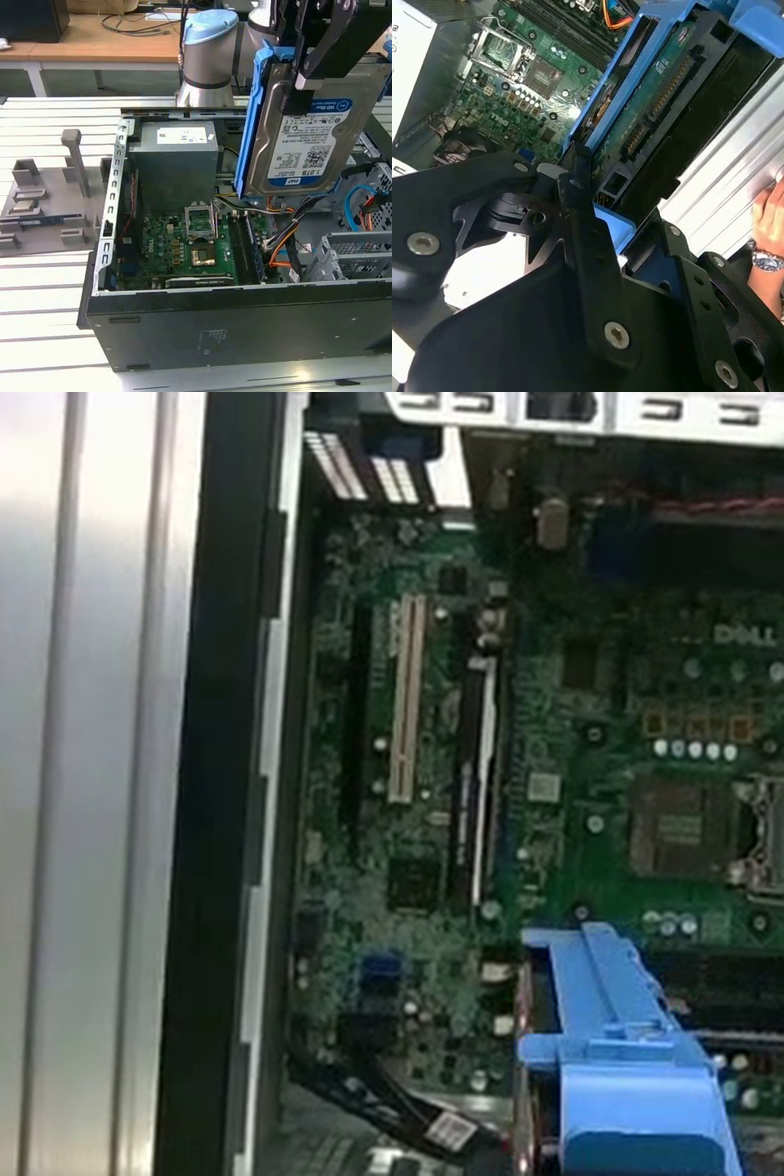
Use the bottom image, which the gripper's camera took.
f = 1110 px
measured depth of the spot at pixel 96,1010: 502 mm
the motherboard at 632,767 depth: 459 mm
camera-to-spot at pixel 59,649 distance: 509 mm
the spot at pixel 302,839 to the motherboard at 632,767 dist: 142 mm
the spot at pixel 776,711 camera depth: 451 mm
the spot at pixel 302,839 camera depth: 474 mm
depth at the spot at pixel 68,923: 505 mm
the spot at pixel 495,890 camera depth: 465 mm
